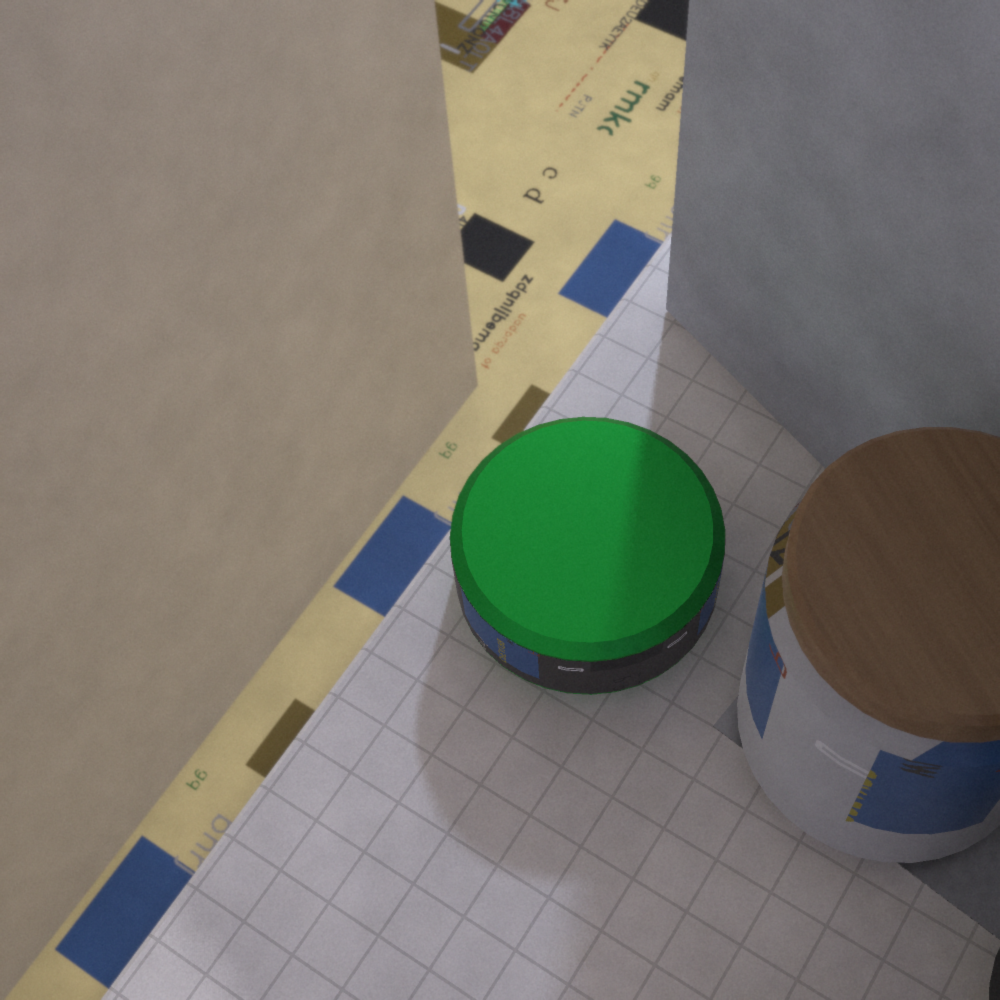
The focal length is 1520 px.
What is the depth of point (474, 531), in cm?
46.7
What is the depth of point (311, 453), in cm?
107.9
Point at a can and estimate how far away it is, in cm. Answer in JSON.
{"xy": [587, 554], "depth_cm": 46.1}
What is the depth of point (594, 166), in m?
1.411
